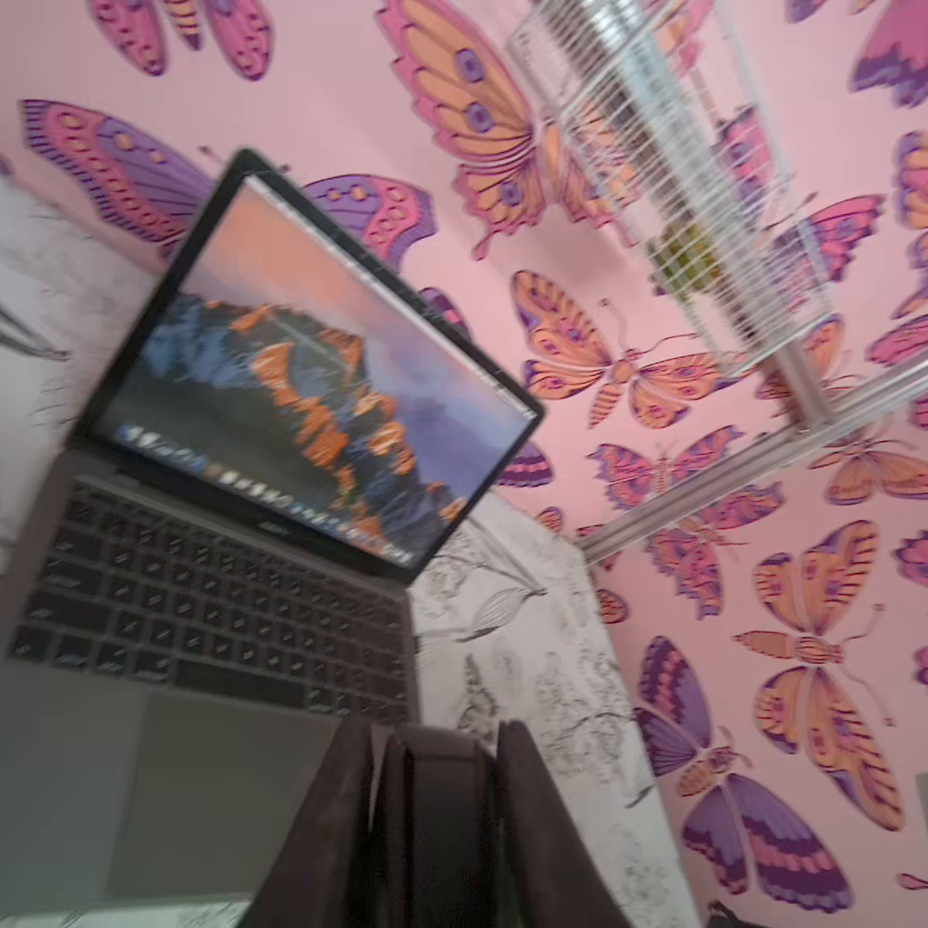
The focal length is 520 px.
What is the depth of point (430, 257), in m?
0.528
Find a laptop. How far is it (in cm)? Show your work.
Pixel: (298, 430)
Edges: (27, 519), (416, 703)
Apparent span = sqrt((416 - 27)^2 + (703 - 519)^2) = 430 px
Physical span: about 29.8 cm
Distance from the camera = focal length * physical span / apparent span = 520 * 29.8 / 430 = 36.0 cm
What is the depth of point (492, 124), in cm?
45.0
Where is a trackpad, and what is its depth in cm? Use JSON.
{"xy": [226, 762], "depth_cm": 30.3}
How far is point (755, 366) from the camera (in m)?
0.688
